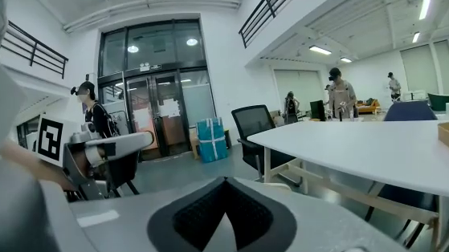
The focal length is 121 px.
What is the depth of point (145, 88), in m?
3.125
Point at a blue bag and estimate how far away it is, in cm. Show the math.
Pixel: (209, 140)
Endpoints: (198, 141), (224, 138)
Span in the image = sqrt((224 - 198)^2 + (141 - 138)^2) = 26 px
Physical span: about 52.8 cm
Distance from the camera = focal length * physical span / span in the image = 121 * 52.8 / 26 = 245.7 cm
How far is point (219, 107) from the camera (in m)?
3.483
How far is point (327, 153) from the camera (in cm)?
33.9
